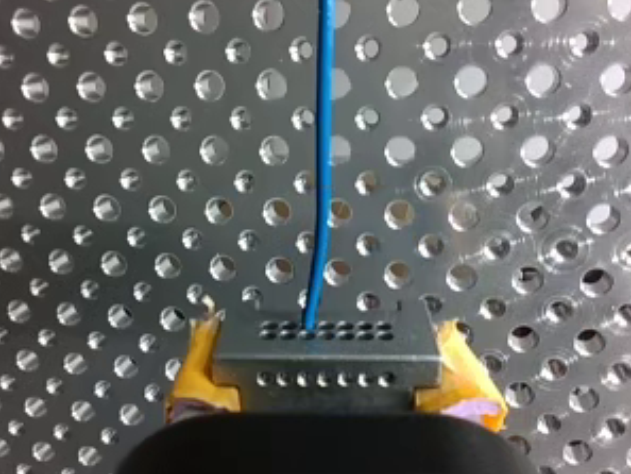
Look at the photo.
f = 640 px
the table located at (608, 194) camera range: 19cm
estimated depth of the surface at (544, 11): 18cm
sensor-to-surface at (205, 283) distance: 22cm
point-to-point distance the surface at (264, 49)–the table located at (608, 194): 11cm
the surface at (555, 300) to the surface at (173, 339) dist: 13cm
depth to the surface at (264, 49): 20cm
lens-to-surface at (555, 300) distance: 20cm
